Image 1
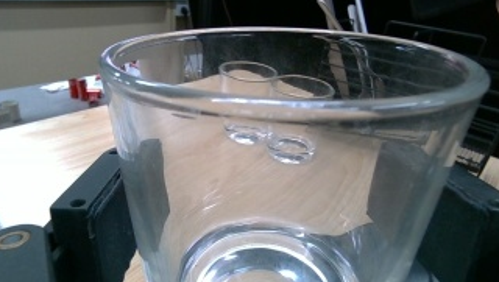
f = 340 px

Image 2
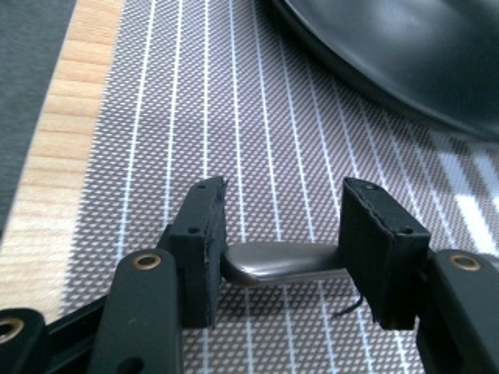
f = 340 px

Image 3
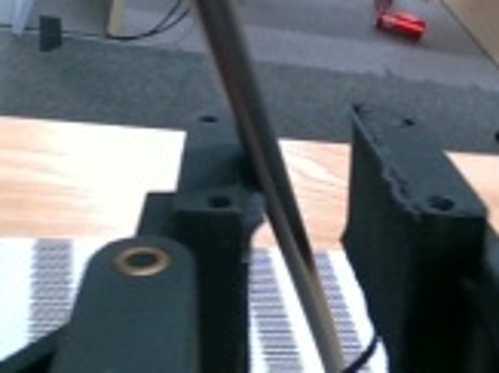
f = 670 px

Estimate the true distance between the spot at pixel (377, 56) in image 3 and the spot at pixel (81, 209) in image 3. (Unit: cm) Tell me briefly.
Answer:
Looks like 167.1 centimetres.
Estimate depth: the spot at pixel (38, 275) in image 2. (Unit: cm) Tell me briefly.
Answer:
9.3 centimetres.
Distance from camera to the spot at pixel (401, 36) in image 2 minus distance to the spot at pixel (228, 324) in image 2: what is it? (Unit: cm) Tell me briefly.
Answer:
About 9.9 centimetres.
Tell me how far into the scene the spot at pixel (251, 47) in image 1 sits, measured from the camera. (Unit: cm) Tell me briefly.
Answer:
12.5 centimetres, roughly.
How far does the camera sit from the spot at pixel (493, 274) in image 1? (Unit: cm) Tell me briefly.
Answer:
Close to 7.1 centimetres.
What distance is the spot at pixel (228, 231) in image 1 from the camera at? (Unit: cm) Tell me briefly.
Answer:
Roughly 6.3 centimetres from the viewpoint.
